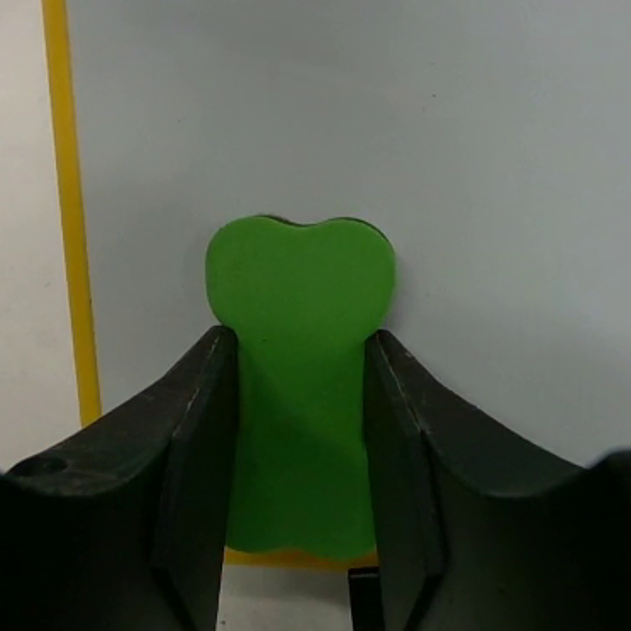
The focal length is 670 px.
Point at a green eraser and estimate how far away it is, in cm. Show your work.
Position in the image: (304, 290)
Edge pixels: (290, 547), (302, 226)
Size in the image = √((302 - 290)² + (547 - 226)²) = 321 px
Physical size ≈ 6.8 cm
Depth = focal length × physical size / size in the image = 670 × 6.8 / 321 = 14.2 cm
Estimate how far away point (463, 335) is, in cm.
15.3
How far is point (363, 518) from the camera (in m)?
0.142
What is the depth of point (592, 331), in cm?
15.2
